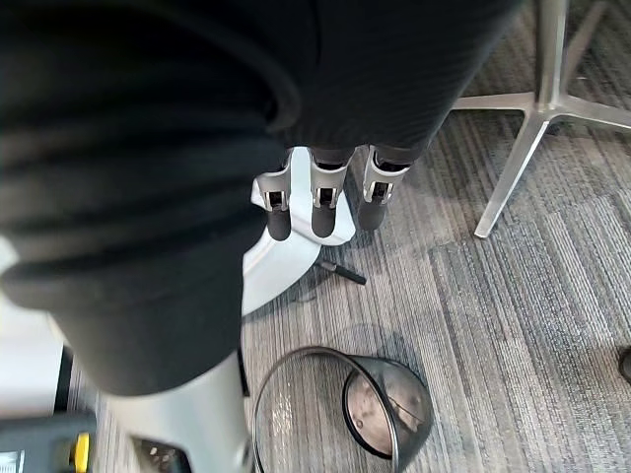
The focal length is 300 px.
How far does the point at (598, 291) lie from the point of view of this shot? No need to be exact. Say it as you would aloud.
forty-three centimetres
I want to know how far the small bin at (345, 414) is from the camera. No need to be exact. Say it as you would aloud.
fifty-eight centimetres
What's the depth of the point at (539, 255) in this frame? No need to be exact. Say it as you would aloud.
forty-eight centimetres
